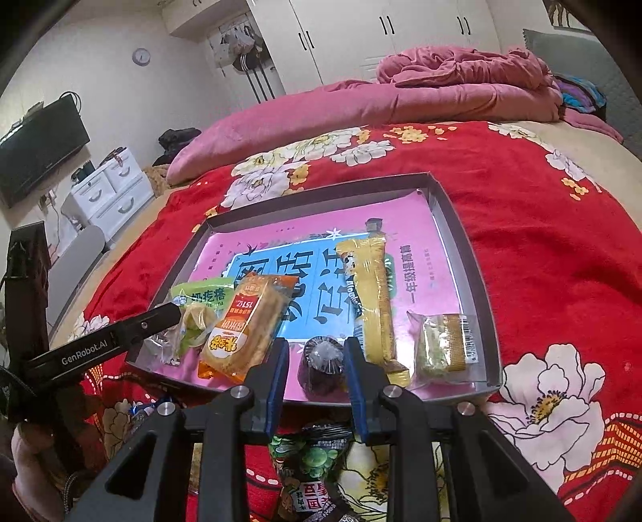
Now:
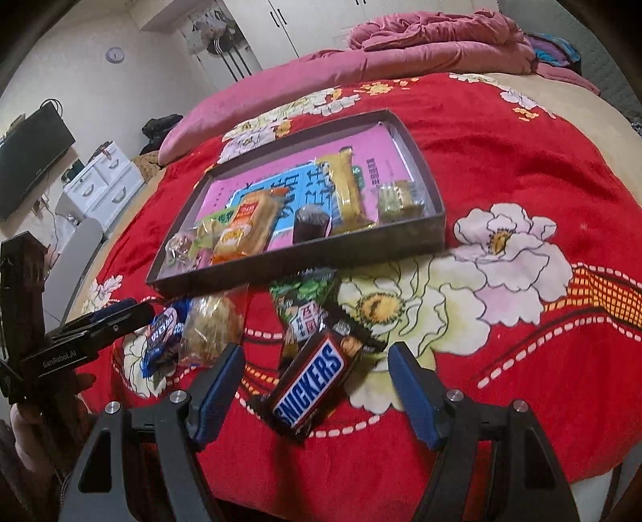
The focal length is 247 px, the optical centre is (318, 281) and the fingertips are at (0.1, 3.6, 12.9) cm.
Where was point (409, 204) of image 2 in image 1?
[458, 362]
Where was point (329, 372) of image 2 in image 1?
out of view
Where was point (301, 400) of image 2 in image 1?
out of view
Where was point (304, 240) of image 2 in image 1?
[314, 393]
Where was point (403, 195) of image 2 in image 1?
[452, 346]
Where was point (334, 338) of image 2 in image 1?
out of view
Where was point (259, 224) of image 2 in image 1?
[258, 330]
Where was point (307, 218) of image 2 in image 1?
[319, 365]
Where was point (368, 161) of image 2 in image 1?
[402, 249]
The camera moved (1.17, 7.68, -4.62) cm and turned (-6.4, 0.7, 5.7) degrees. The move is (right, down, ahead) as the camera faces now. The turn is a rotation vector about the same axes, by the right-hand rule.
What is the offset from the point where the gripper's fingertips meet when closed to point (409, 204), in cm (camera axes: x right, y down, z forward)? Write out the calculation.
Match in image 1: (458, 362)
Lens distortion: too large to triangulate
Estimated depth ≈ 16.0 cm
Right of the camera ≈ 6.4 cm
Down from the camera ≈ -5.4 cm
From the fingertips = (right, down, depth) - fingertips = (6.4, -5.4, 16.0) - (0.1, 3.6, 12.9) = (6.3, -9.0, 3.1) cm
Between the fingers? no
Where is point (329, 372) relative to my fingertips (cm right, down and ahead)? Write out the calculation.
Match in image 1: out of view, so can't triangulate
Estimated depth ≈ 12.3 cm
Right of the camera ≈ 0.6 cm
Down from the camera ≈ 4.8 cm
From the fingertips = (right, down, depth) - fingertips = (0.6, 4.8, 12.3) - (0.1, 3.6, 12.9) = (0.5, 1.2, -0.6) cm
Between the fingers? yes
